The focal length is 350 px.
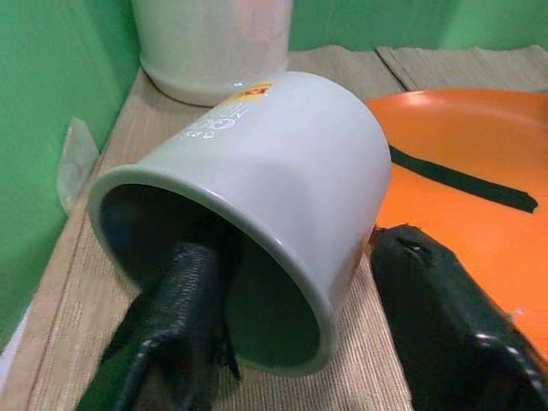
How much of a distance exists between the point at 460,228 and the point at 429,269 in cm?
14.0

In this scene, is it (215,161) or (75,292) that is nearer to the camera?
(215,161)

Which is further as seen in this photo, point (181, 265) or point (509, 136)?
point (509, 136)

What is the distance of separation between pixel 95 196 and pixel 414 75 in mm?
292

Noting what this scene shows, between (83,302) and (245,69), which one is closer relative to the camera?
(83,302)

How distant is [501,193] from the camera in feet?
0.692

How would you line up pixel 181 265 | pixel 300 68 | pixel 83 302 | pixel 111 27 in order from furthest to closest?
pixel 300 68
pixel 111 27
pixel 83 302
pixel 181 265

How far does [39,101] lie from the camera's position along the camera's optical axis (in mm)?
153

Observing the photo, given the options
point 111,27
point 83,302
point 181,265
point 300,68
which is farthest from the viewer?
point 300,68

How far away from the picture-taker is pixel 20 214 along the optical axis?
141mm

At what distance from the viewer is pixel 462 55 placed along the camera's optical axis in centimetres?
33.7

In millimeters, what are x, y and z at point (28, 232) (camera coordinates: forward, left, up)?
(145, 102, -11)

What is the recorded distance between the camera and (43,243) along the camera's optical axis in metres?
0.153

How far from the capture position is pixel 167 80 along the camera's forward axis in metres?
0.235

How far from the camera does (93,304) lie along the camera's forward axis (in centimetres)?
15.0

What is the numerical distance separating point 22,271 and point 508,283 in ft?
0.717

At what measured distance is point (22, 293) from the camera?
0.463 feet

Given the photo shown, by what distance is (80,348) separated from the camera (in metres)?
0.139

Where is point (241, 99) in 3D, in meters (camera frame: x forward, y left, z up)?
(0.126, 0.012, 0.038)

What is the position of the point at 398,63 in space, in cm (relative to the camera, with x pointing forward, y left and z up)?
(31.8, -11.2, 13.1)

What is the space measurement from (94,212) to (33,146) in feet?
0.227

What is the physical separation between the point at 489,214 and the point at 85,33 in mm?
247
